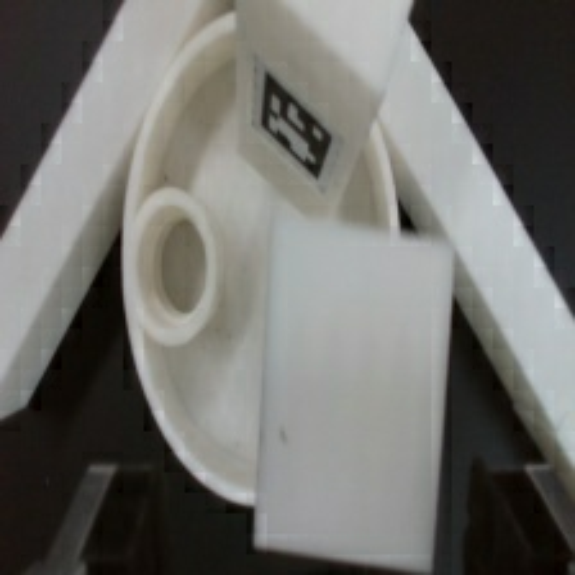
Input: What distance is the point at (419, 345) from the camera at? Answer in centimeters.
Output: 7.6
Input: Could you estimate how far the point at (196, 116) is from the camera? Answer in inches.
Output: 6.5
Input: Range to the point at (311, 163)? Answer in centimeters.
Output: 12.0
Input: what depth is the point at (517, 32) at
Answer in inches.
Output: 6.9
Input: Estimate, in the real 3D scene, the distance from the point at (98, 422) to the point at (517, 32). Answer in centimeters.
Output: 20.5
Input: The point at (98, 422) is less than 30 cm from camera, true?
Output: yes
